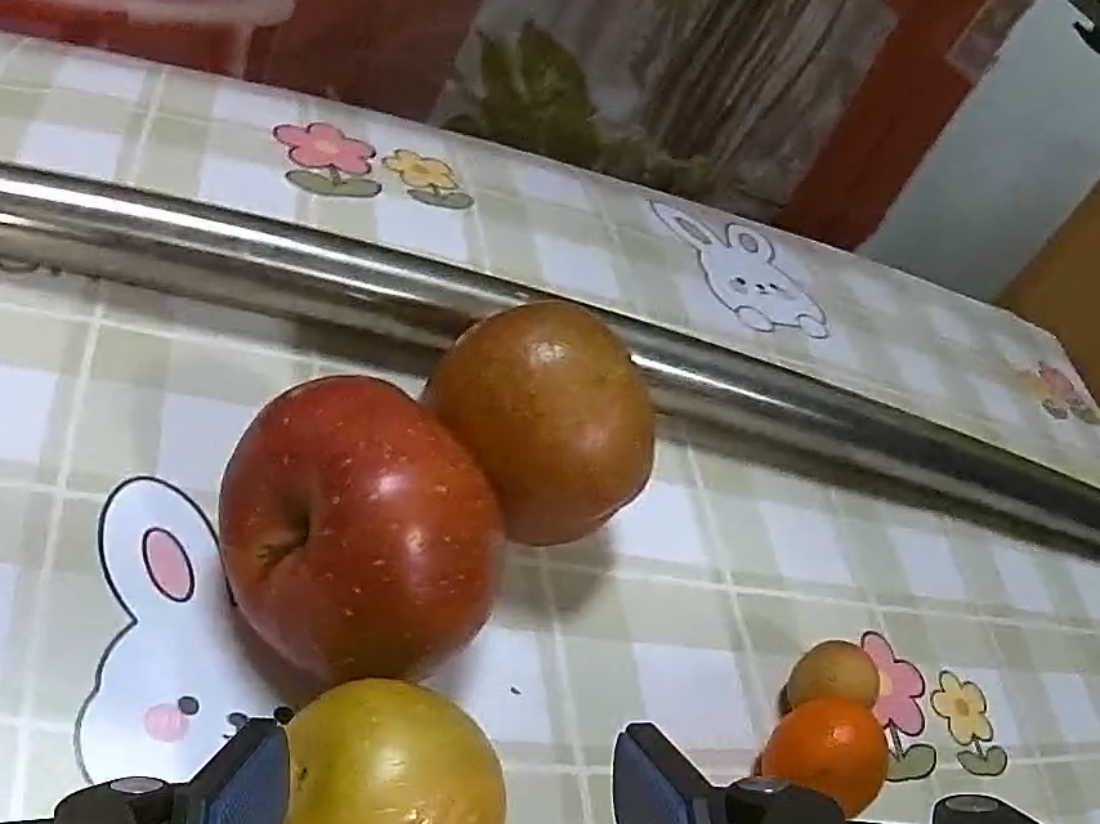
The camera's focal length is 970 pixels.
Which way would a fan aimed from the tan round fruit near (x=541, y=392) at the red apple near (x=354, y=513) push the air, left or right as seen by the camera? left
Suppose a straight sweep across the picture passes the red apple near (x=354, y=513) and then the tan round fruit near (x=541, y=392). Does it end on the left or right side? right
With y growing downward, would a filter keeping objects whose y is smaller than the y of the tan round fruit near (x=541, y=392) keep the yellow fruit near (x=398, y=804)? no
